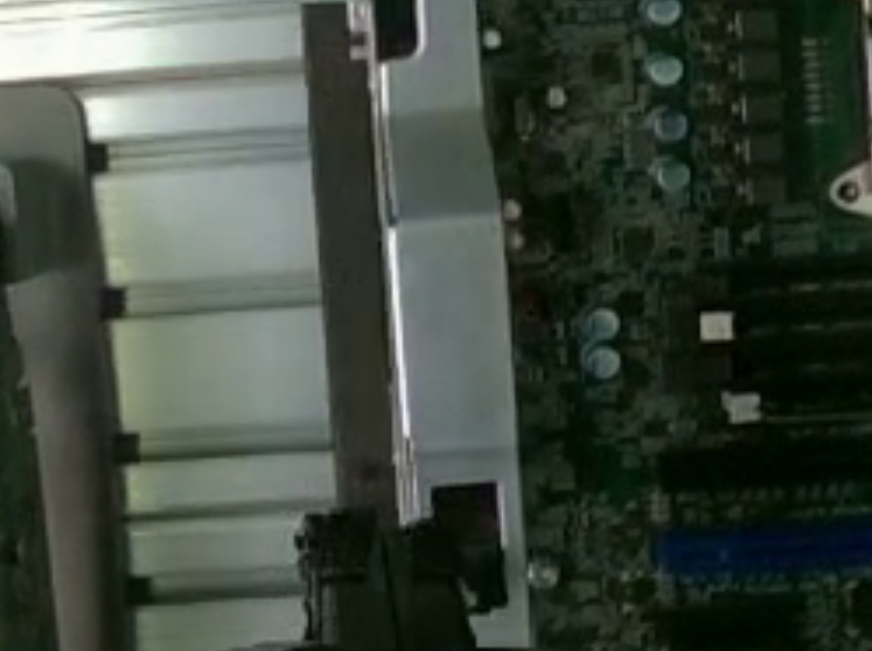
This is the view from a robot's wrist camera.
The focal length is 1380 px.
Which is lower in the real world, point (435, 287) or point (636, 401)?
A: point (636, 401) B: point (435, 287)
A
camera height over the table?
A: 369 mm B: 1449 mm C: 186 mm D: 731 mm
A
